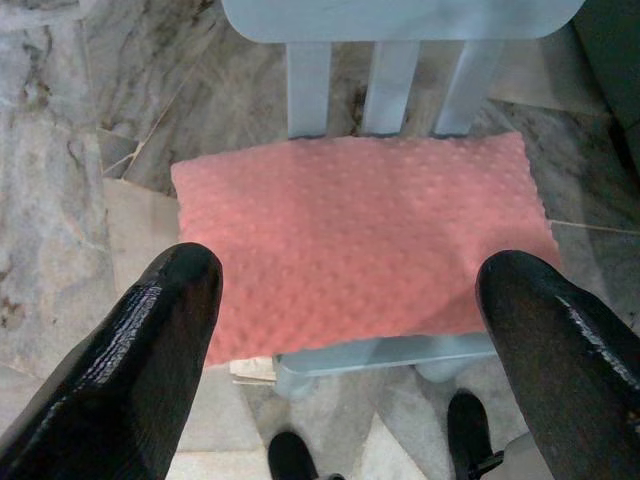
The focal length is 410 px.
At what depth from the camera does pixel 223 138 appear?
2.747ft

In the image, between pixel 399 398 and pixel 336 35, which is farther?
pixel 399 398

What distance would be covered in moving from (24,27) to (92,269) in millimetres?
605

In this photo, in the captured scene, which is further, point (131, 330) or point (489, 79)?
point (489, 79)

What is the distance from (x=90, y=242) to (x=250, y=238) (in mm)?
507

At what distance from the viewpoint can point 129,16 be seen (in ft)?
3.018

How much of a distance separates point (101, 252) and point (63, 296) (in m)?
0.097

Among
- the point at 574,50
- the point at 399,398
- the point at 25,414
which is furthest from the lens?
the point at 574,50

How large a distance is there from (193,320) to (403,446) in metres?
0.689

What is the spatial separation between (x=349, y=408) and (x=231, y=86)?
69.8 centimetres

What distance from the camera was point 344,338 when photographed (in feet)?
1.276

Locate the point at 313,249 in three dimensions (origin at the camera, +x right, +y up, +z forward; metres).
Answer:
(-0.010, -0.005, 0.385)

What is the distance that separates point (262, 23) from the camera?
0.341 metres

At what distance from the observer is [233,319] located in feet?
1.250

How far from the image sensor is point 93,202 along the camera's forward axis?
2.536 ft

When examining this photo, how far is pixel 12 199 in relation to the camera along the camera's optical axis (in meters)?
0.762

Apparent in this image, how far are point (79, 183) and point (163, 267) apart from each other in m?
0.838

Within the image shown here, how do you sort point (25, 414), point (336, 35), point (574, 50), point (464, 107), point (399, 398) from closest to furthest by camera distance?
1. point (25, 414)
2. point (336, 35)
3. point (464, 107)
4. point (399, 398)
5. point (574, 50)

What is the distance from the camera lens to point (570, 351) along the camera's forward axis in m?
0.069

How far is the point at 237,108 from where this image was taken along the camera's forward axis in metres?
0.862

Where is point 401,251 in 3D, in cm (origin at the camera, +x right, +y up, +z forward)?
(7.4, -0.7, 38.5)

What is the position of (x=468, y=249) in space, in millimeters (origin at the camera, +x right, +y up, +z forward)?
(141, -5, 394)

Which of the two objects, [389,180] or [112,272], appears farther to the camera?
[112,272]
